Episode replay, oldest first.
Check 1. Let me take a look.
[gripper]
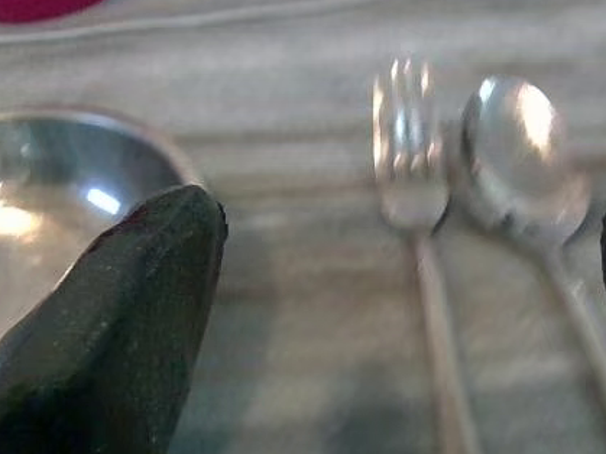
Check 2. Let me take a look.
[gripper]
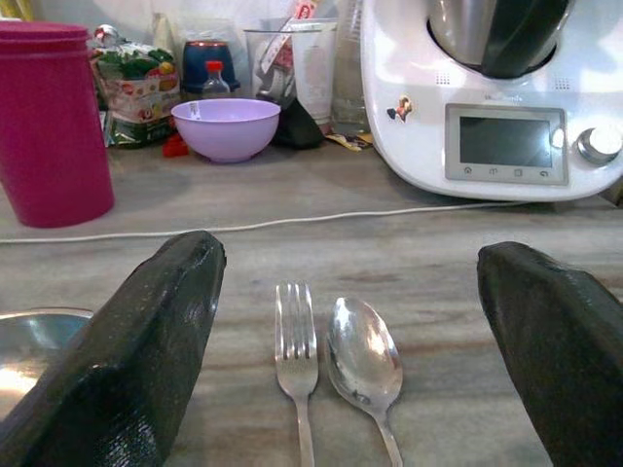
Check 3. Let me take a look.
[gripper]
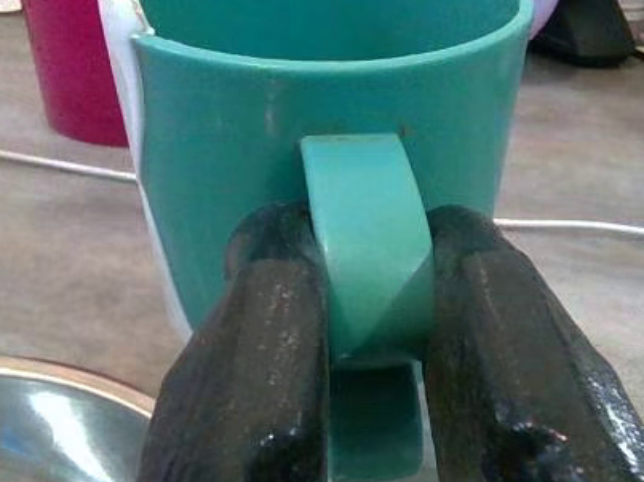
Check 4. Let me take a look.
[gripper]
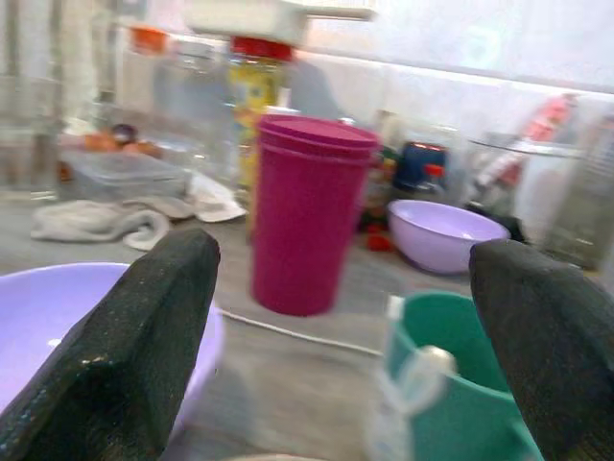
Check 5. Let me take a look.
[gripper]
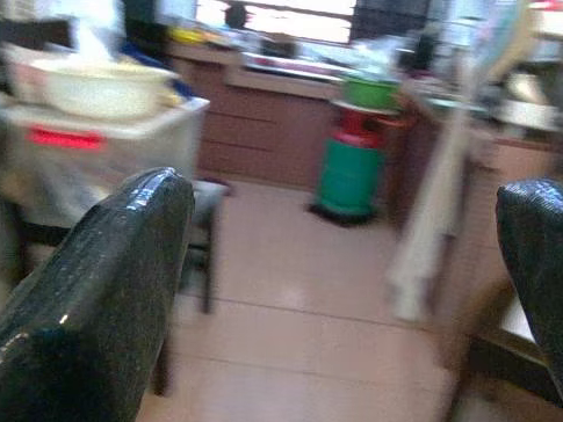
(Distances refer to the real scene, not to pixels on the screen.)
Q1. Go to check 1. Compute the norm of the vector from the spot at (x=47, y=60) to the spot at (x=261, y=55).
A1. 11.5 cm

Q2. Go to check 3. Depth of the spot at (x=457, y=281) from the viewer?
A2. 7.2 cm

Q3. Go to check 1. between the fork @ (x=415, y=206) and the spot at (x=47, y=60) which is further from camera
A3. The spot at (x=47, y=60)

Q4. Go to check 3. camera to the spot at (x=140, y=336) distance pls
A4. 19.1 cm

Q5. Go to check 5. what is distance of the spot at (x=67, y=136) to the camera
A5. 86.8 cm

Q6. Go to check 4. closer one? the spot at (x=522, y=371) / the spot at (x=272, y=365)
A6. The spot at (x=522, y=371)

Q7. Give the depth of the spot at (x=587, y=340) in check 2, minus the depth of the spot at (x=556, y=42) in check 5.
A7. -93.0 cm

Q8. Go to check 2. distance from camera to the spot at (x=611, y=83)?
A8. 39.7 cm

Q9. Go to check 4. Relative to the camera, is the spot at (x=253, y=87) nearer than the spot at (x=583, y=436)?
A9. No

